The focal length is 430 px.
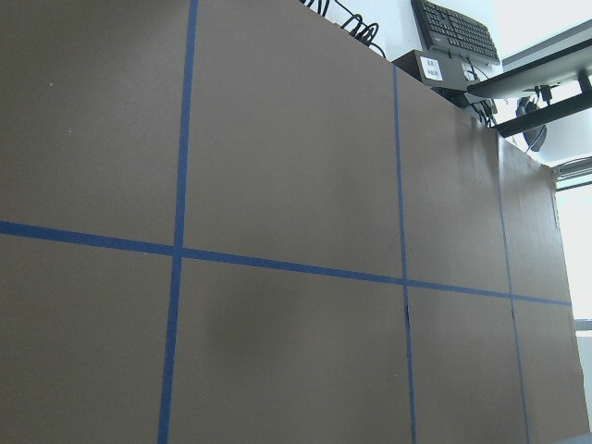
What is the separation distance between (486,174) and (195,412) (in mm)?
816

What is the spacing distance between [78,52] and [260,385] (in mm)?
381

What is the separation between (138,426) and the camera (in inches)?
14.81

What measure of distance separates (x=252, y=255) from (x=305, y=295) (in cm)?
9.3

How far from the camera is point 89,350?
36.1 cm

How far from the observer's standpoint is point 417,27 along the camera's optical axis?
1.053 meters

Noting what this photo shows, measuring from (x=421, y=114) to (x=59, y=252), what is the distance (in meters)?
0.673

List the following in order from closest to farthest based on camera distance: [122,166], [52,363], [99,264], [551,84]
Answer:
[52,363], [99,264], [122,166], [551,84]

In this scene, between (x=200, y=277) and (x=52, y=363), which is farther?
(x=200, y=277)

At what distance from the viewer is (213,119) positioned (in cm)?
49.0

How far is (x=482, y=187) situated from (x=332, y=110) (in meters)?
0.473

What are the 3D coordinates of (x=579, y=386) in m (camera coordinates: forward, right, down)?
(1.130, 0.750, 0.430)

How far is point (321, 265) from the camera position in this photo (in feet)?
1.850

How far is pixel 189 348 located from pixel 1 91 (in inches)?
10.97

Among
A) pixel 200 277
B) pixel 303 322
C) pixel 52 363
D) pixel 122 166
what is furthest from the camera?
pixel 303 322

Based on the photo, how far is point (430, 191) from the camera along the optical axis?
787 mm

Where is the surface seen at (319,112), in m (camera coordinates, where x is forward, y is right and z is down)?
(0.618, 0.034, -0.161)

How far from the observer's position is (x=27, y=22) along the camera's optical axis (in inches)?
14.76

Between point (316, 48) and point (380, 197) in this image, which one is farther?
point (380, 197)

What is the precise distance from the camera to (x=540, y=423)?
93.0 centimetres

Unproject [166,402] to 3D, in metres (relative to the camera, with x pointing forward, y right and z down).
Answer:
(0.397, -0.119, 0.166)

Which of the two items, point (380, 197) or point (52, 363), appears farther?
point (380, 197)

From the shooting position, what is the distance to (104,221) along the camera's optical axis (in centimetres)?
38.8
